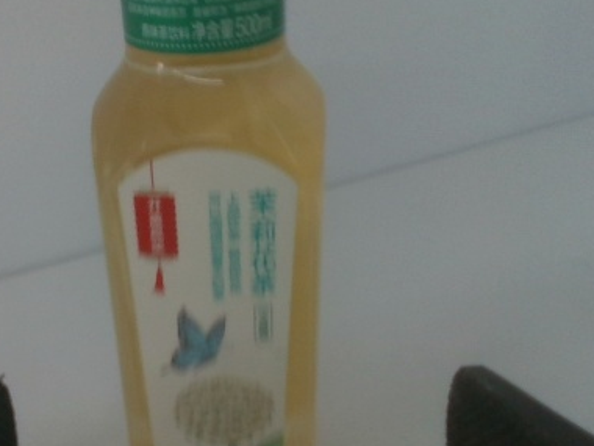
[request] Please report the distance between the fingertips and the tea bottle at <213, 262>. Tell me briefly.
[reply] The separation between the fingertips and the tea bottle at <213, 262> measures 6.4 centimeters.
